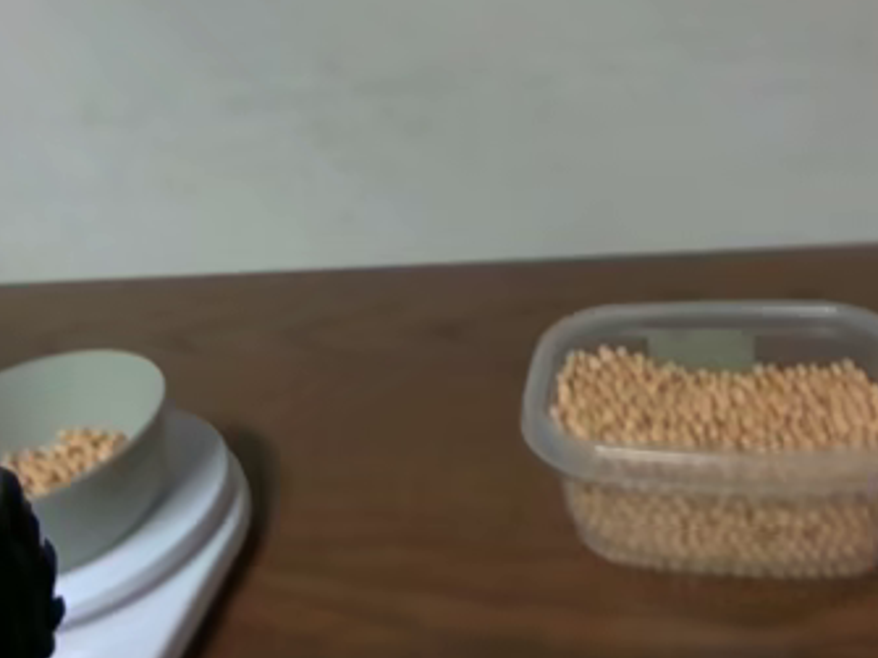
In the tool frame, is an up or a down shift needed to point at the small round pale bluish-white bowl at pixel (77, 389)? Down
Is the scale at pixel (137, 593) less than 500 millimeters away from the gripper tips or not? Yes
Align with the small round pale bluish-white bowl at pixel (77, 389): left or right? Left
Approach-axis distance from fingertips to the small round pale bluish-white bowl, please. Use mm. Approx. 277 millimeters
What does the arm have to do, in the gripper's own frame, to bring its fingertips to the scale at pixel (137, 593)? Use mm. Left: 124 millimeters, down: 203 millimeters and forward: 180 millimeters
